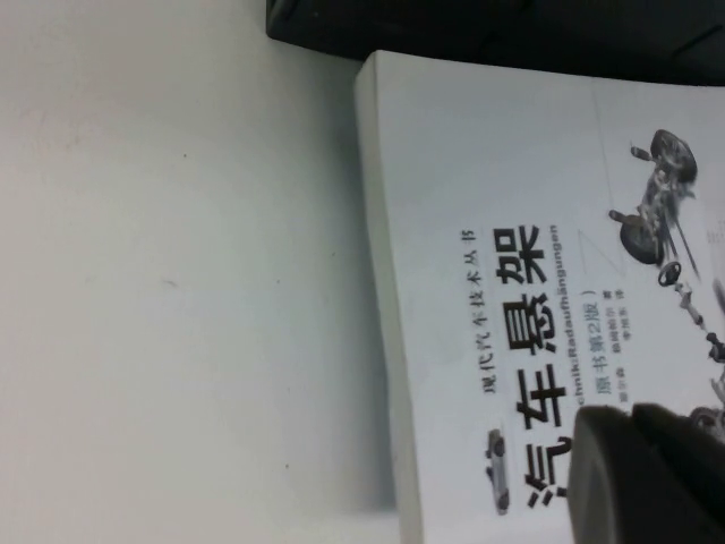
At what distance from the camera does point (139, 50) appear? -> About 0.292 metres
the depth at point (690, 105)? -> About 0.339 metres
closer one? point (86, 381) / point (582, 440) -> Point (582, 440)
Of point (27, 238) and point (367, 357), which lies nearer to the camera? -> Point (27, 238)
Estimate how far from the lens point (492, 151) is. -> About 0.292 metres
